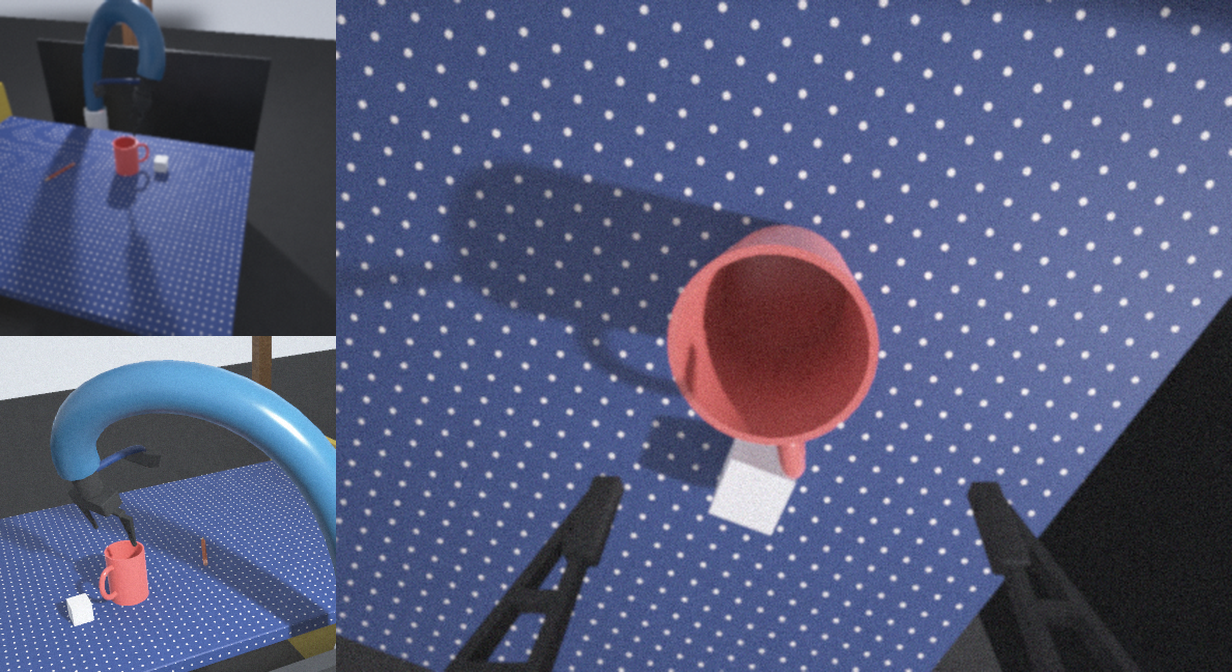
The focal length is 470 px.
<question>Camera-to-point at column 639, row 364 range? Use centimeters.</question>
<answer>27.9 cm</answer>
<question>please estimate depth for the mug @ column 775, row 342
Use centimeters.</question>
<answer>26.7 cm</answer>
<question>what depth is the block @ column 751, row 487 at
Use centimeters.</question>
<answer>25.6 cm</answer>
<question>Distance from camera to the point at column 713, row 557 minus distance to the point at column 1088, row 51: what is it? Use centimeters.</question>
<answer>9.6 cm</answer>
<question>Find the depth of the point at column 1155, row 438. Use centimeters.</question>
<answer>59.2 cm</answer>
